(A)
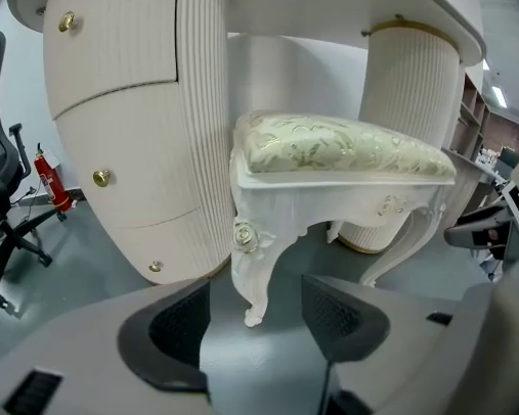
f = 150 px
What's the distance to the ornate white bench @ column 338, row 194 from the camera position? roughly 0.121m
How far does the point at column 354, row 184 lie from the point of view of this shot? roughly 0.114m
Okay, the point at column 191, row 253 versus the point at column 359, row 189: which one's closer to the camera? the point at column 359, row 189
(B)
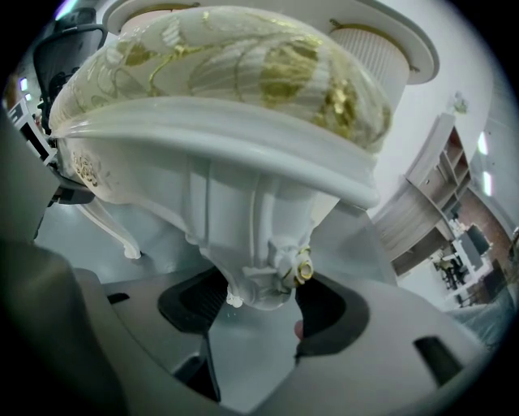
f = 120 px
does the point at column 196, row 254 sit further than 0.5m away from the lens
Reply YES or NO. NO
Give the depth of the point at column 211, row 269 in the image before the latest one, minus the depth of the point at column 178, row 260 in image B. 0.085m
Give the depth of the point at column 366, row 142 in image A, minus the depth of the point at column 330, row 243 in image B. -0.378m
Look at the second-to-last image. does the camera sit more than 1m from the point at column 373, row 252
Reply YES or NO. NO
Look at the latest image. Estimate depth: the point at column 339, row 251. roughly 0.476m
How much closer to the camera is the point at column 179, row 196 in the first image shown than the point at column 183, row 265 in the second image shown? 0.075m
